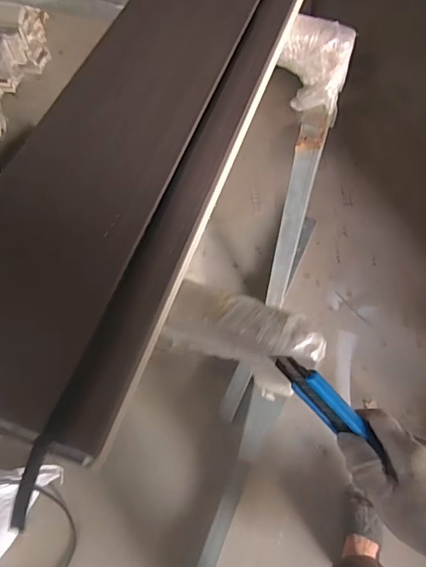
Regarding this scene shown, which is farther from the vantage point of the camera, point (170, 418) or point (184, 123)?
point (170, 418)

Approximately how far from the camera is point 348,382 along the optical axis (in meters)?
1.384

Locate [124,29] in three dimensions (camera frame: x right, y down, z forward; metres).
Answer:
(-0.112, -0.319, 0.582)

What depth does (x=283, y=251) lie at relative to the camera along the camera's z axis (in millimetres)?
1181

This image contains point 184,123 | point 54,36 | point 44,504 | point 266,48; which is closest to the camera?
point 184,123

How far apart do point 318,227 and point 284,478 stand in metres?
0.878

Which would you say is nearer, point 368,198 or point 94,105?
point 94,105

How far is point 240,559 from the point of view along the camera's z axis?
115.3 centimetres

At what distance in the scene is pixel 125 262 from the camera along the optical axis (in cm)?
42.0

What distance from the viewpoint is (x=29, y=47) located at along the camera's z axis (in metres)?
1.995

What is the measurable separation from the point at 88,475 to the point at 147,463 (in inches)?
6.76

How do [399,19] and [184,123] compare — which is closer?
[184,123]

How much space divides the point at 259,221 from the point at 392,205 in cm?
50.7

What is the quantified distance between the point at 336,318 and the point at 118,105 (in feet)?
3.771

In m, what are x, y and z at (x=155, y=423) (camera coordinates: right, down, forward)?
(-0.174, 0.422, 1.344)

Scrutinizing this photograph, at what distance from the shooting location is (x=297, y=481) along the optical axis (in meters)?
1.241

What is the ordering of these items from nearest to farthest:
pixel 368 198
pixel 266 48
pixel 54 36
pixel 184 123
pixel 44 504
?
1. pixel 184 123
2. pixel 266 48
3. pixel 44 504
4. pixel 368 198
5. pixel 54 36

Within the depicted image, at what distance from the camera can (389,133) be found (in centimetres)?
182.2

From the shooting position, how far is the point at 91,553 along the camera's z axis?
1187 millimetres

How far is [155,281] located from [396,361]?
3.975 ft

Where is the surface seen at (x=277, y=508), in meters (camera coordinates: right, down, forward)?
(0.173, 0.612, 1.217)

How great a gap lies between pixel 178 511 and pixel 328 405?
1020mm

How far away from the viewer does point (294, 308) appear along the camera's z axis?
151.6cm
